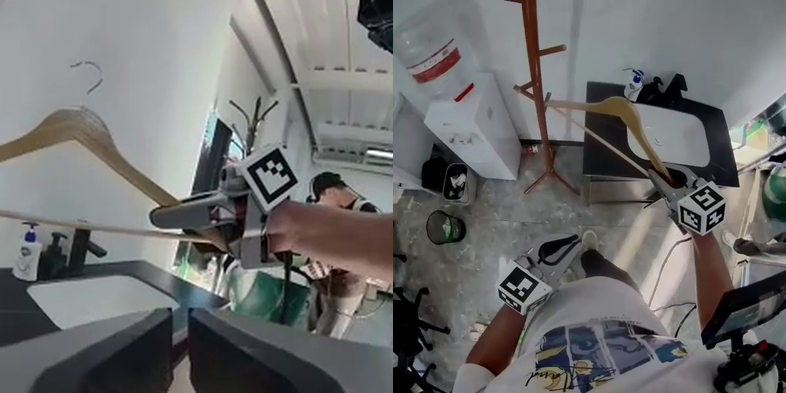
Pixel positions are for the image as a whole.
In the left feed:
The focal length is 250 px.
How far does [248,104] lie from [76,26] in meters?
1.984

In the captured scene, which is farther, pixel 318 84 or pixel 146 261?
pixel 318 84

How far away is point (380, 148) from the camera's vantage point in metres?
4.120

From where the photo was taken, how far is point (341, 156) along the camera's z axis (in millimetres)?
4680

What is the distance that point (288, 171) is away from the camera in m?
0.302

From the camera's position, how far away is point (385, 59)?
83.85 inches

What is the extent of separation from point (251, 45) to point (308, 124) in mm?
2456

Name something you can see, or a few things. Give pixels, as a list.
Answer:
- hanger (67,123)

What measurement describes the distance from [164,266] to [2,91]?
1.095 meters

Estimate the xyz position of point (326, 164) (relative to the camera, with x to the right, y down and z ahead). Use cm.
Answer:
(275.4, -65.7, 501.8)

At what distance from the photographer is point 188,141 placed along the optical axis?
1305mm

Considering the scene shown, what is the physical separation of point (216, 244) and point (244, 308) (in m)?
1.985

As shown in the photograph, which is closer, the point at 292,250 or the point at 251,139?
the point at 292,250

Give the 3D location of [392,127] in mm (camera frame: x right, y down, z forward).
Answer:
(3277, -1117, 3586)

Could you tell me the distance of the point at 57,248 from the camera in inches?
28.20

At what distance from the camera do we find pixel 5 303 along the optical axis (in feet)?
1.578

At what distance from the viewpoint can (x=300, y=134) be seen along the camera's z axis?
12.920 feet

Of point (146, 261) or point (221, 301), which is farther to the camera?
point (146, 261)
